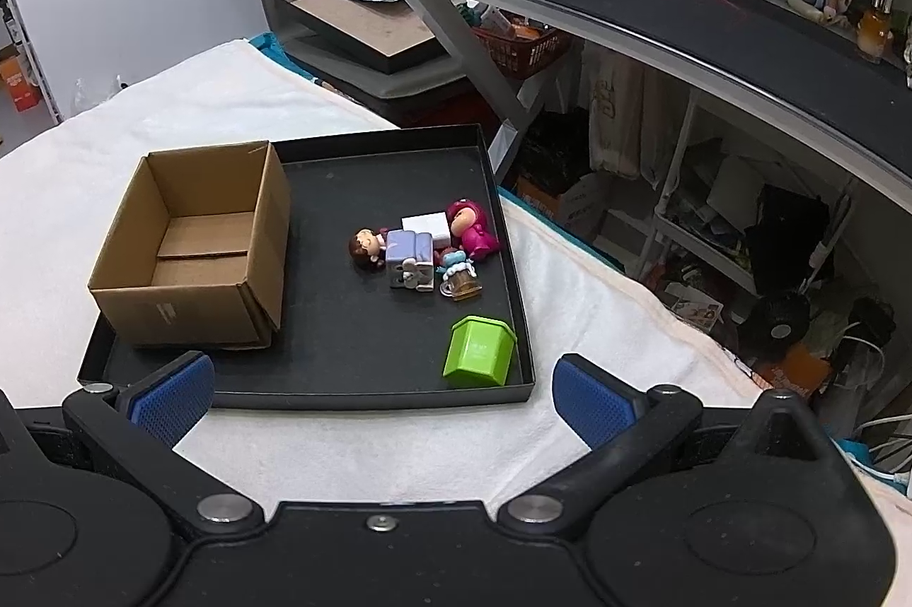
**Question:** Let's figure out how wide the green block is. Roughly is fine.
**Answer:** 0.05 m.

**Question:** what is distance of the green block to the camera
Roughly is fine.
**Answer:** 0.41 m.

